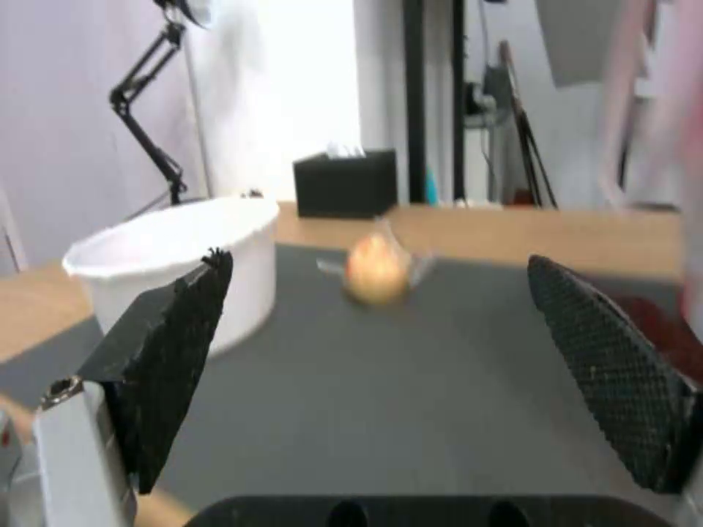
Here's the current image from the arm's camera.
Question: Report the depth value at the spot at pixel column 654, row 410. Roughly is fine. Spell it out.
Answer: seventy-four millimetres

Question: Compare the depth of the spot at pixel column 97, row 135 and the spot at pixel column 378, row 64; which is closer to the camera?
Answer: the spot at pixel column 378, row 64

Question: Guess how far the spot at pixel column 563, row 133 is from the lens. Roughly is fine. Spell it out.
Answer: two thousand five hundred ninety-one millimetres

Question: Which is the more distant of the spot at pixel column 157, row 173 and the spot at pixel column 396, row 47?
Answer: the spot at pixel column 157, row 173

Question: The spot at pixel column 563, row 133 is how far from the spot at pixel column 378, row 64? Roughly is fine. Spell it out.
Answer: two thousand two hundred sixty-nine millimetres

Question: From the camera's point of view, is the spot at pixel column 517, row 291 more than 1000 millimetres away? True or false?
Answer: false

